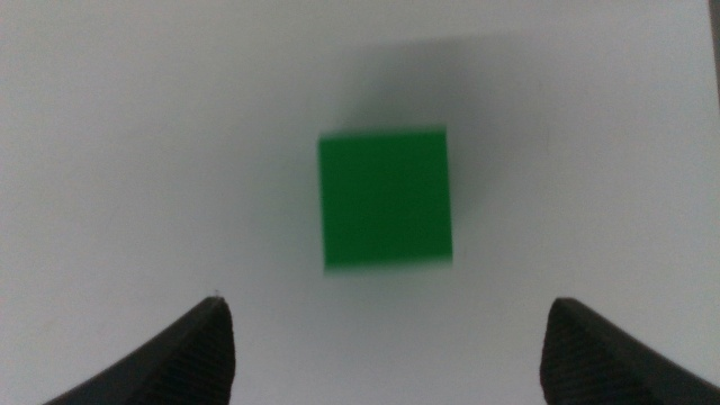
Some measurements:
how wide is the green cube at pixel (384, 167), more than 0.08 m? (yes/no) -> No.
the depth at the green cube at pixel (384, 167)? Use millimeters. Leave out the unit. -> 185
